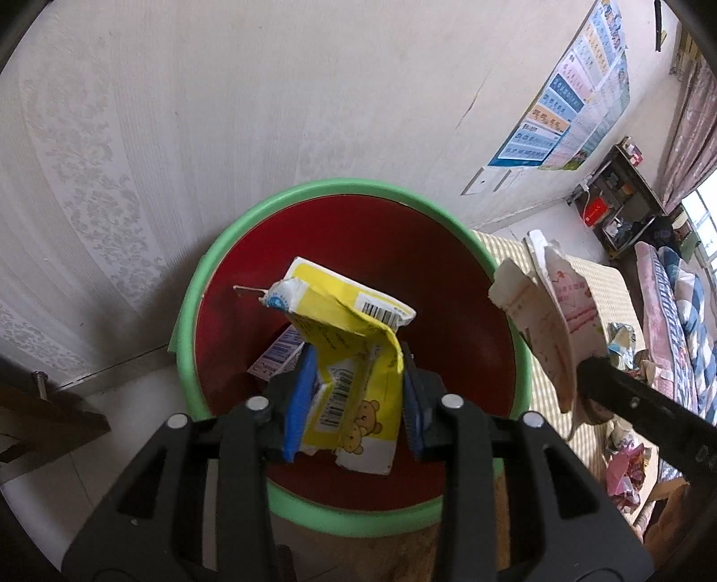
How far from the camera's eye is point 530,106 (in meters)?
0.382

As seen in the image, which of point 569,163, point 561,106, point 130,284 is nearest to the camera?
point 130,284

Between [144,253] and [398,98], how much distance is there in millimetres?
343

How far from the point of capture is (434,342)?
0.260 meters

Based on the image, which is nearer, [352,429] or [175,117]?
[352,429]

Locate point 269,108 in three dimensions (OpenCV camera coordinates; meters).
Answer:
(-0.077, -0.156, 0.202)

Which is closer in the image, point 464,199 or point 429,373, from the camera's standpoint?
point 429,373

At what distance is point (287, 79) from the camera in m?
0.184

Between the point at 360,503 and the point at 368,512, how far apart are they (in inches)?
0.39

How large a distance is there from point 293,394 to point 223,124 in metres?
0.225

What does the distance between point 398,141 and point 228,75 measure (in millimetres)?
240

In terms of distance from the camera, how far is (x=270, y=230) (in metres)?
0.198

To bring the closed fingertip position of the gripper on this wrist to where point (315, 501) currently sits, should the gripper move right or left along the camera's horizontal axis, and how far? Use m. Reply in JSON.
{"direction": "left", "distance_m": 0.019}

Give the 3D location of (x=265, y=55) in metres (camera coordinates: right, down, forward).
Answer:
(-0.071, -0.178, 0.153)

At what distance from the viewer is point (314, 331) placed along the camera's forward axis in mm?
126

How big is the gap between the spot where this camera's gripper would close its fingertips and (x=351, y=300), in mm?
28

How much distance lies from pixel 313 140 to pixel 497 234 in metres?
1.026

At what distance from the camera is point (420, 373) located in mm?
93

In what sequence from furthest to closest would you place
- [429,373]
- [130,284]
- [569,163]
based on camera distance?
[569,163], [130,284], [429,373]

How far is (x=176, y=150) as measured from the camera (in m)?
0.182

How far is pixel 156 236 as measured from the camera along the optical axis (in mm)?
243

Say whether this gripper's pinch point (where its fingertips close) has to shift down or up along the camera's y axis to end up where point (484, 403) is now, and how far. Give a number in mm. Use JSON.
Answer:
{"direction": "down", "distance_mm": 59}

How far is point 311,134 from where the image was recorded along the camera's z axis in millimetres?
256

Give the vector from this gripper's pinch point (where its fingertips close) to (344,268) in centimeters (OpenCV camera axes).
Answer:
(-1.1, -4.8, 13.9)

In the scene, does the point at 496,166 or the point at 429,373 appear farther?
the point at 496,166

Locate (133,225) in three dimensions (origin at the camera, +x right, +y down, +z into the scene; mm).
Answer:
(-228, -58, 210)

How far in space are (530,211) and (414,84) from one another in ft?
4.115
